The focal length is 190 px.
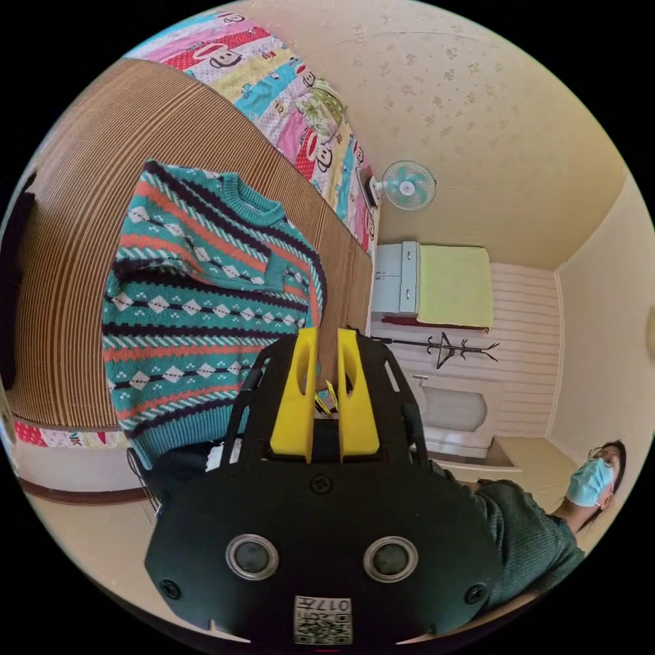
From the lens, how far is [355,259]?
961 millimetres

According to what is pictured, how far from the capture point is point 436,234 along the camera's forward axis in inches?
70.11

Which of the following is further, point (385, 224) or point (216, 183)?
point (385, 224)

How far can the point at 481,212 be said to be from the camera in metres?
1.21

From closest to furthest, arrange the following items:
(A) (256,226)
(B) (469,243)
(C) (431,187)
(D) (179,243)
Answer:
(D) (179,243)
(A) (256,226)
(C) (431,187)
(B) (469,243)

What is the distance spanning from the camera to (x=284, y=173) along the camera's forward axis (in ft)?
1.55

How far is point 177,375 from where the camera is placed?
28.3 centimetres

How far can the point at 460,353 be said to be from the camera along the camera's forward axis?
6.758ft

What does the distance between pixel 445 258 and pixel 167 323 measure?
8.281 feet

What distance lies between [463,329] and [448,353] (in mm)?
357

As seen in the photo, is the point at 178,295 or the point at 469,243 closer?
the point at 178,295

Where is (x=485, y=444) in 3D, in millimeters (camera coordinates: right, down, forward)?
(2064, 1470, 1761)

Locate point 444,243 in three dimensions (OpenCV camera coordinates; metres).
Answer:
(1.375, -1.079, 1.902)

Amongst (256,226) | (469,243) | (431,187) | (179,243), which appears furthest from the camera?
(469,243)

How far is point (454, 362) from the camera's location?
2100 mm

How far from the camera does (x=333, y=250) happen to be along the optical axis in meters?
0.77

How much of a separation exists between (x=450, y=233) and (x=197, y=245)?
7.577 ft

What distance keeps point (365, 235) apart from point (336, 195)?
0.37m

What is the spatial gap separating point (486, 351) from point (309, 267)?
244.3 centimetres

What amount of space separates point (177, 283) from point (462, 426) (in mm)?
2920

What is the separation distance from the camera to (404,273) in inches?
79.36

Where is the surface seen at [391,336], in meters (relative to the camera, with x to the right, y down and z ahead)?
(0.806, 0.032, 2.422)

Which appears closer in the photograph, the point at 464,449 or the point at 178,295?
the point at 178,295
